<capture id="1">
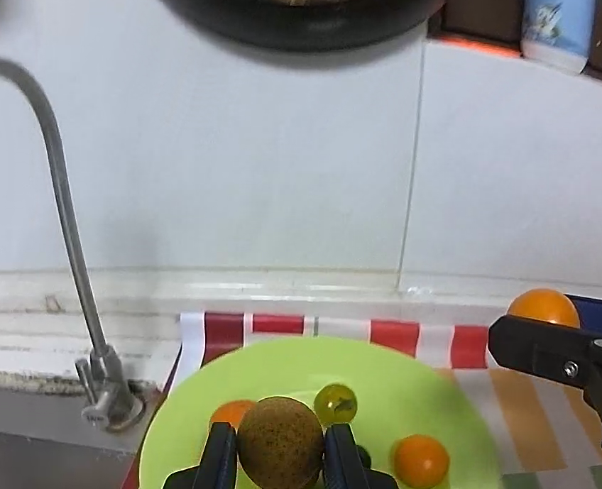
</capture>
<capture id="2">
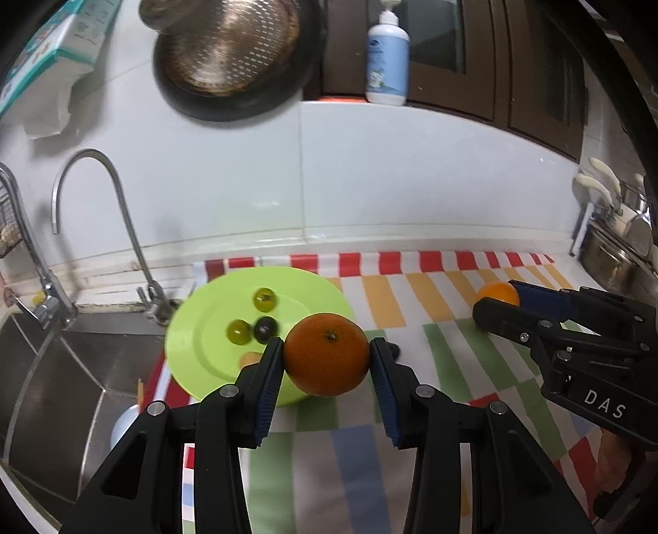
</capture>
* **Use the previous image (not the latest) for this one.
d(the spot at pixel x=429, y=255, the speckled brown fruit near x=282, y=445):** 26.7 cm.
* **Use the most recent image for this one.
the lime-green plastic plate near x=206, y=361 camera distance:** 23.6 cm.
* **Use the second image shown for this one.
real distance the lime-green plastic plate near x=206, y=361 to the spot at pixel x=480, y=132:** 50.2 cm.
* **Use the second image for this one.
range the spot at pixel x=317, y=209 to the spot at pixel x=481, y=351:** 29.4 cm.
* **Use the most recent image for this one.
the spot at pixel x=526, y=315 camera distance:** 10.1 cm.
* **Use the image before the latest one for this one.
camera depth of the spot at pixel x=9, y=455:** 25.1 cm.
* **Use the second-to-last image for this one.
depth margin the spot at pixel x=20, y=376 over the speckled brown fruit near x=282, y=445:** 20.3 cm.
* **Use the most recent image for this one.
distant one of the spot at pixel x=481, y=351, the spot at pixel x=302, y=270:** The spot at pixel x=302, y=270.
